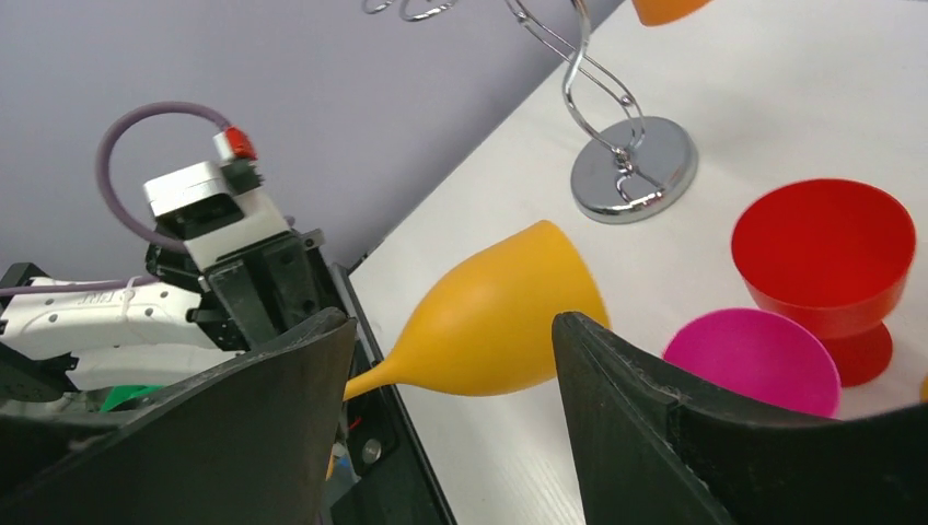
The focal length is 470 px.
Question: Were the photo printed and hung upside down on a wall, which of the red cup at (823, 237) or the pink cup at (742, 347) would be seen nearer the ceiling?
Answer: The pink cup.

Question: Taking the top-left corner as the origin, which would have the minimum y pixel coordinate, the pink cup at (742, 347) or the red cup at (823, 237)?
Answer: The red cup.

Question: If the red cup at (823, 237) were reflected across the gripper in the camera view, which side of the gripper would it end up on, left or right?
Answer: Left.

